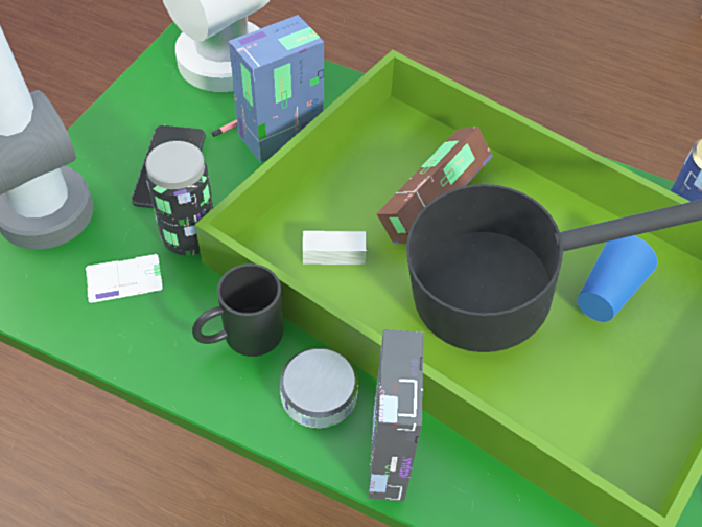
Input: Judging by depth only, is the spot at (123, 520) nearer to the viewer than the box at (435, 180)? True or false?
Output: false
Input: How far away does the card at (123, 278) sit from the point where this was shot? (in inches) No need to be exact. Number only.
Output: 40
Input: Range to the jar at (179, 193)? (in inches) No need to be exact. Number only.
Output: 37
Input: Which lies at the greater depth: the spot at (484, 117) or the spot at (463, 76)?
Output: spot at (463, 76)
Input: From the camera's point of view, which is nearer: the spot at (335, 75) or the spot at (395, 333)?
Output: spot at (395, 333)
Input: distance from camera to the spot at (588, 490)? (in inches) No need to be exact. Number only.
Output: 32
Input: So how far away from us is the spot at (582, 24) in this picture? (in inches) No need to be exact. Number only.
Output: 98
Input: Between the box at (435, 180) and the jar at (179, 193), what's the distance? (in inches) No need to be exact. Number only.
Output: 13
